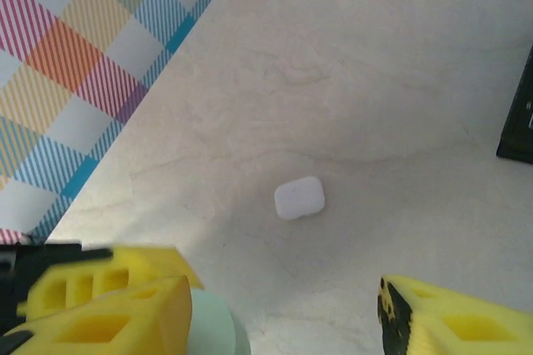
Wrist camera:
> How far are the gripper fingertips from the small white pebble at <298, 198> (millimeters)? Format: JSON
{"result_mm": 308}
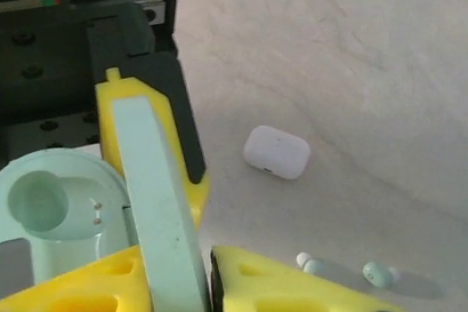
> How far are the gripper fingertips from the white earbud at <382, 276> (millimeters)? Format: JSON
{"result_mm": 327}
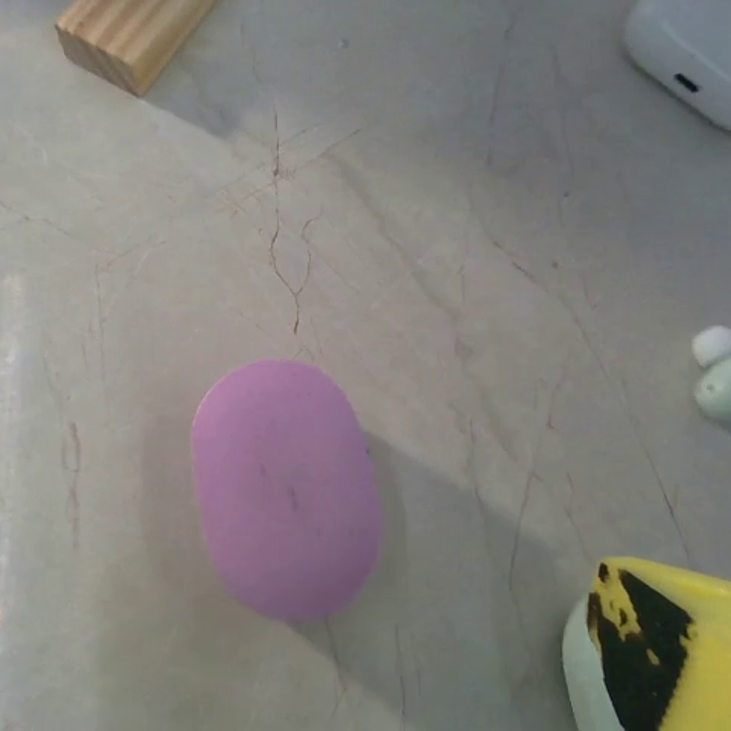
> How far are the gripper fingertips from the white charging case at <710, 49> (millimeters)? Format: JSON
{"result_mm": 208}
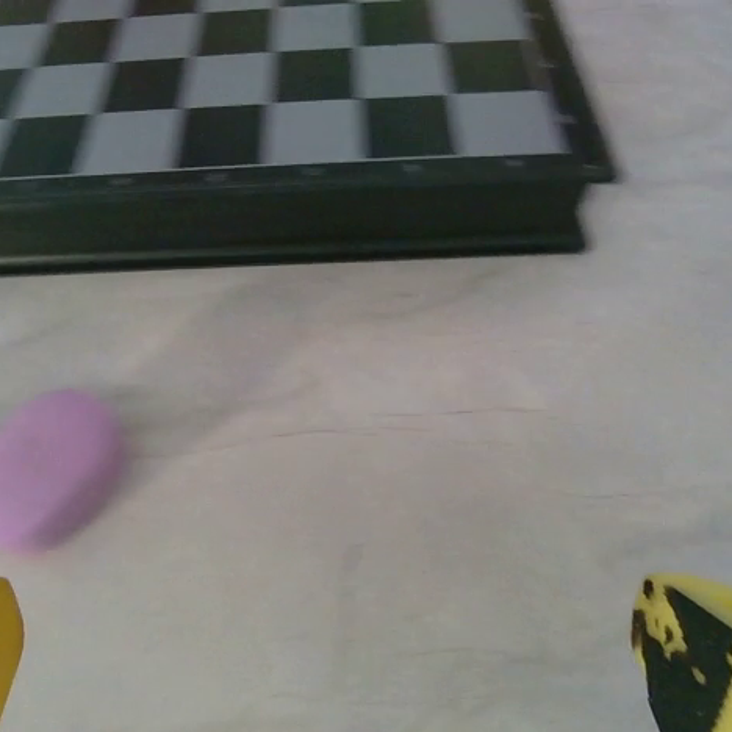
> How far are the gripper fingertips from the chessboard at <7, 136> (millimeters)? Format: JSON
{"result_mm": 267}
